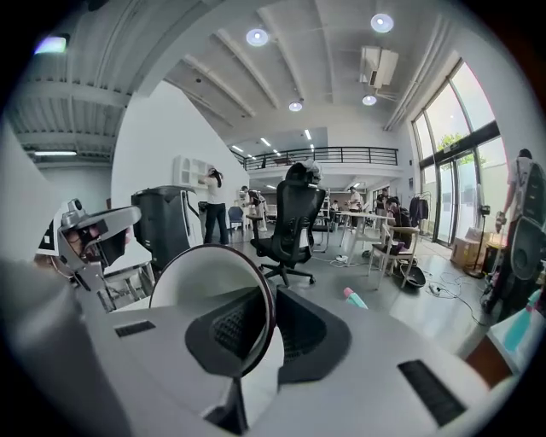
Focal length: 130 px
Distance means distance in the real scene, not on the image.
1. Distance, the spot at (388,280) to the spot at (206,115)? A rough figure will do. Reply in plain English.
About 8.3 metres.
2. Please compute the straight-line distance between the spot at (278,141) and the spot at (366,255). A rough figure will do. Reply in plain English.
Somewhere around 7.1 metres.
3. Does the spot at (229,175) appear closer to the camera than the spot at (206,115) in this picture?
yes
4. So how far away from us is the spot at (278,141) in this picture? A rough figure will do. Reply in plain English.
Around 6.6 metres.
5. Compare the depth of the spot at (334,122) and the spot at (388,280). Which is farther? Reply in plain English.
The spot at (334,122), I'd say.
